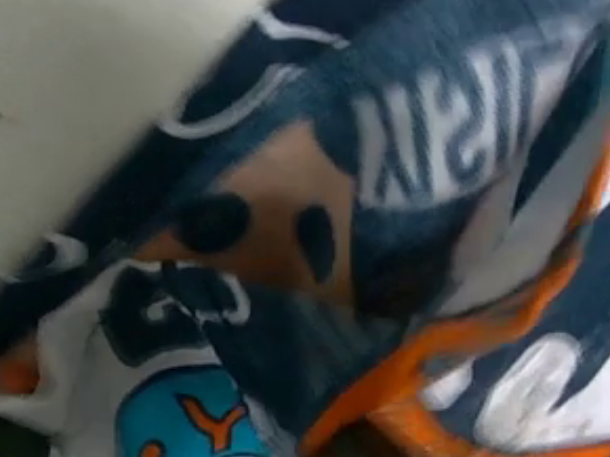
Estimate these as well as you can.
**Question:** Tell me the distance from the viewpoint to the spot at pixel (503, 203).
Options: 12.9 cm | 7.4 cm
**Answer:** 12.9 cm

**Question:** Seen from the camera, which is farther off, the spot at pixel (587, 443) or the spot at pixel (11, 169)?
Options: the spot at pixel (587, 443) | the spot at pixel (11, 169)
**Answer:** the spot at pixel (587, 443)

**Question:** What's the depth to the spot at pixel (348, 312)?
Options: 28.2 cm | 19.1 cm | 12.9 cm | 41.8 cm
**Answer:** 12.9 cm

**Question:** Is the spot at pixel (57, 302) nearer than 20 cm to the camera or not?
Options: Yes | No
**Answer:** Yes

